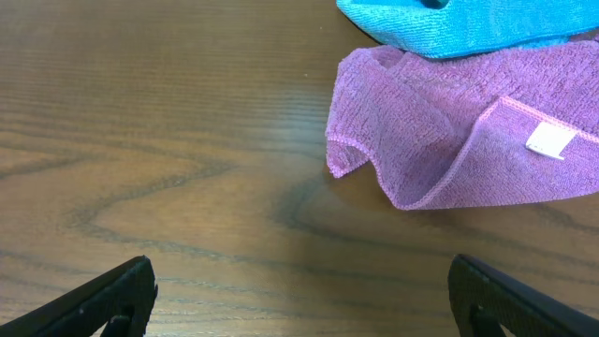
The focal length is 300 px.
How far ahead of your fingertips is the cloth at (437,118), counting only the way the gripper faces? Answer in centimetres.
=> The cloth at (437,118) lies ahead of the gripper tips, along the gripper axis, by 14.1 centimetres.
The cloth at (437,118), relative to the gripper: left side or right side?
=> The side of the gripper that the cloth at (437,118) is on is the right.
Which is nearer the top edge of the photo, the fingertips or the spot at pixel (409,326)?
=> The fingertips are closer to the top edge than the spot at pixel (409,326).
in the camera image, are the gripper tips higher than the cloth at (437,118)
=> No.
